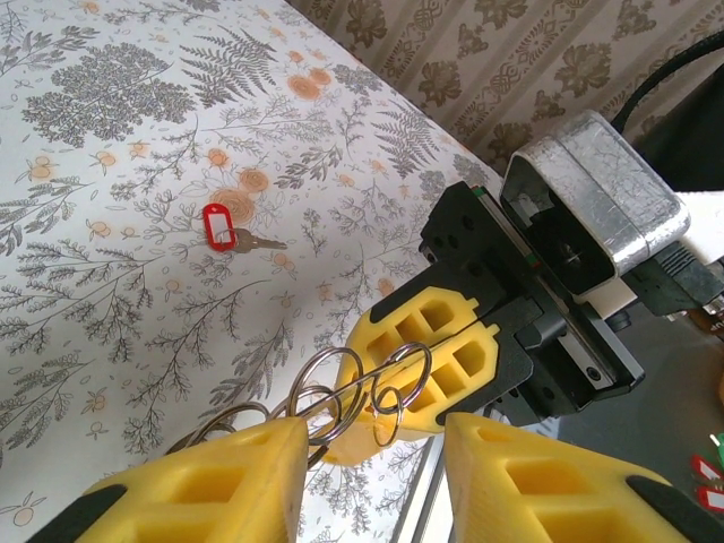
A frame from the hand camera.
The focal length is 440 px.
Q: Report the depth value at point (475, 189). Give it in millimeters. Roughly is fine. Leave out the unit.
A: 180
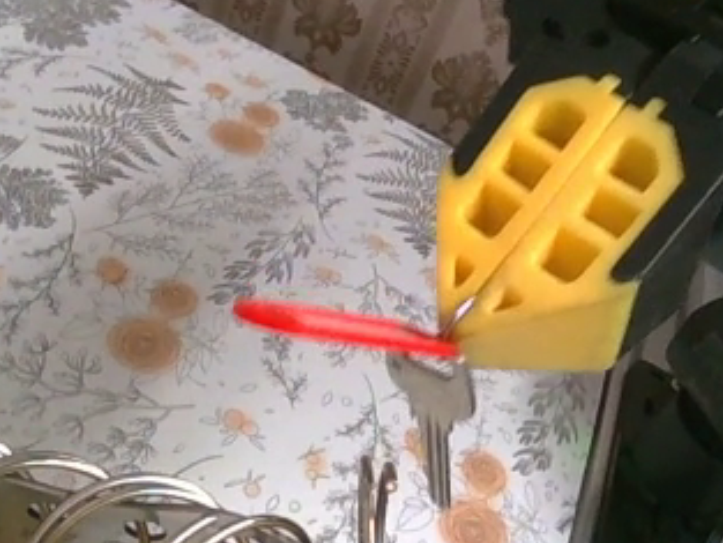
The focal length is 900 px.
Q: Report the depth value at point (502, 167). Give it in millimeters. Roughly is fine. Leave out the unit.
A: 196
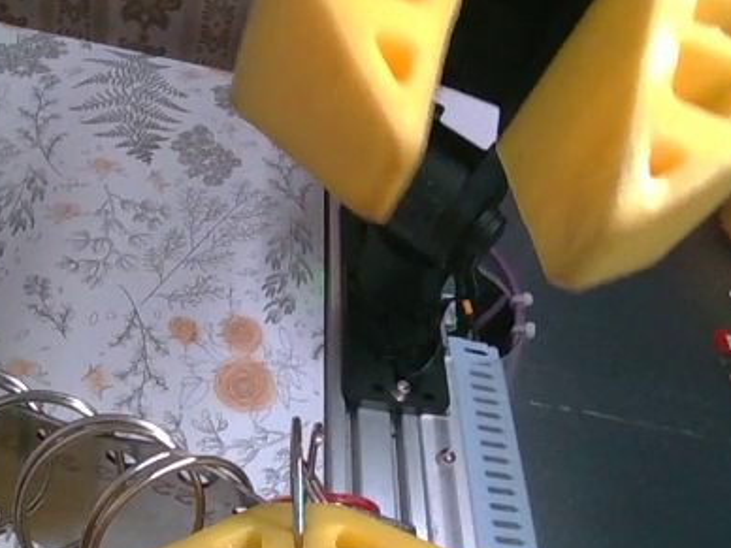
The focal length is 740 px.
Q: Report the depth value at point (110, 396). Give it in millimeters. Roughly is fine. Leave out the unit.
A: 427
